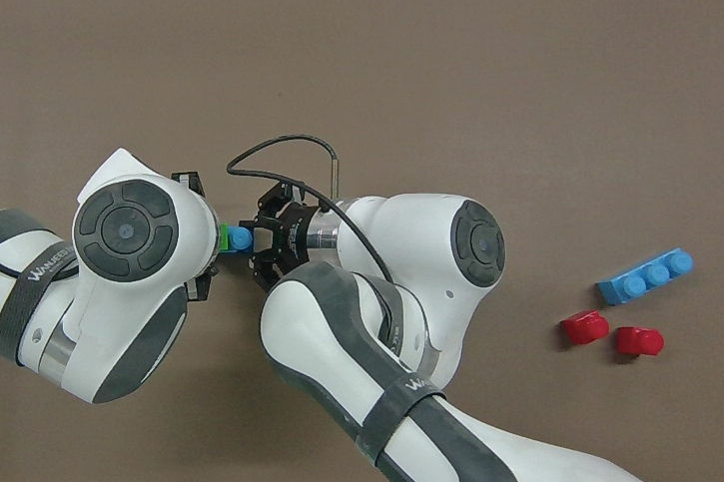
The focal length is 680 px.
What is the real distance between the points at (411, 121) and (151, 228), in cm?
51.7
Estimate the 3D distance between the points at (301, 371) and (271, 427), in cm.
35.5
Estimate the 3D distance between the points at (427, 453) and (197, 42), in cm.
63.8
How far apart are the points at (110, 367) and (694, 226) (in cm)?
74.8
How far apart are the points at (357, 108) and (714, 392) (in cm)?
56.4
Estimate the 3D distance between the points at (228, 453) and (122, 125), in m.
0.43
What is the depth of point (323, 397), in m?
0.49
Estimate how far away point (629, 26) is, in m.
0.89
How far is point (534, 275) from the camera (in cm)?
85.2
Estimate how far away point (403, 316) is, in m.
0.54
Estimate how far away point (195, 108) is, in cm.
87.7
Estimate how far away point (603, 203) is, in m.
0.86
